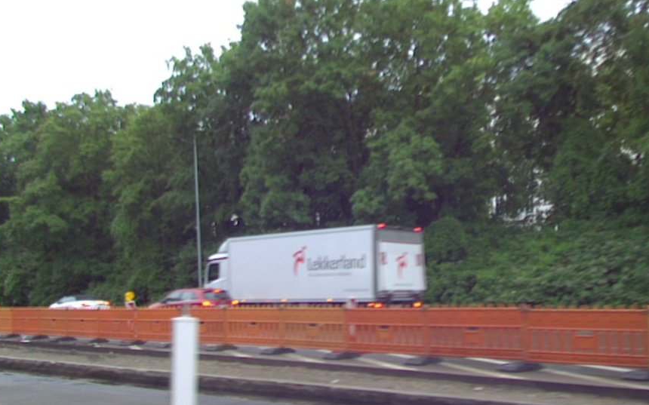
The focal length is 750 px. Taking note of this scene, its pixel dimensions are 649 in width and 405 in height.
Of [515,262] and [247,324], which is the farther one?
[515,262]

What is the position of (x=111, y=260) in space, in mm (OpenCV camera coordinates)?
(-15981, 4278, 56525)

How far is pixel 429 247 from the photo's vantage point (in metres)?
26.5

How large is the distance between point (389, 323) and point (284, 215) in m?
20.7

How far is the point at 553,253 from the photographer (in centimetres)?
2846

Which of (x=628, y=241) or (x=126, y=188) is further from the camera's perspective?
(x=126, y=188)

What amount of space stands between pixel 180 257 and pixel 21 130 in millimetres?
25948

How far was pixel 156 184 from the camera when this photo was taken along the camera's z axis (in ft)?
160

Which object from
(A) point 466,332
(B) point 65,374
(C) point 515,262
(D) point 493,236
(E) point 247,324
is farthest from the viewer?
(D) point 493,236

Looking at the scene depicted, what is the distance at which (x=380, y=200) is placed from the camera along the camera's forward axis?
31623 millimetres

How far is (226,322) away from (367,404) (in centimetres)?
939

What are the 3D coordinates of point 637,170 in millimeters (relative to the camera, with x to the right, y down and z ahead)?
(13643, -1353, 33112)

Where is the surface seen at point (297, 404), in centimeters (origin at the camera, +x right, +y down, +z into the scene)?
(-39, 288, 1082)

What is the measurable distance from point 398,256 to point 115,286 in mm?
30367

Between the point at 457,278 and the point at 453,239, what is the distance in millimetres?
2043

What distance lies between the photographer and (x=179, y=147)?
156ft

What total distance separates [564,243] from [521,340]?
54.0ft

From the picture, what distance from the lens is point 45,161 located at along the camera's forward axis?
53179 millimetres

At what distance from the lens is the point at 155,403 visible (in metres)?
10.3

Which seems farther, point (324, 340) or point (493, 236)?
point (493, 236)

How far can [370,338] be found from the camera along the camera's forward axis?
51.0ft

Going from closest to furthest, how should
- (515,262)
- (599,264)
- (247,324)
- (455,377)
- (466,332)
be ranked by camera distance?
1. (455,377)
2. (466,332)
3. (247,324)
4. (599,264)
5. (515,262)

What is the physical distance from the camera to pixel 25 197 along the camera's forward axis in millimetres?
51911
